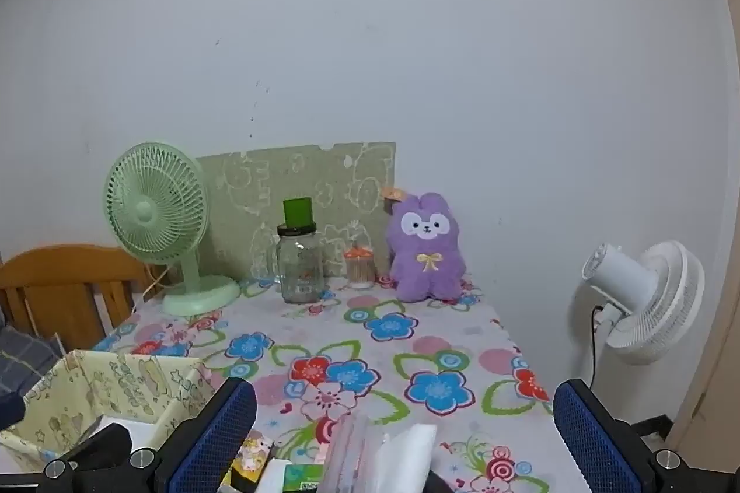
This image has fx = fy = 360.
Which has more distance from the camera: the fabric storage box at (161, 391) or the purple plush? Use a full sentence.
For the purple plush versus the fabric storage box at (161, 391), the deeper object is the purple plush.

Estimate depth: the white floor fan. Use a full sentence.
The camera sees the white floor fan at a depth of 23.9 inches.

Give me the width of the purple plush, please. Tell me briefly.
For the purple plush, the width is 4.7 inches.

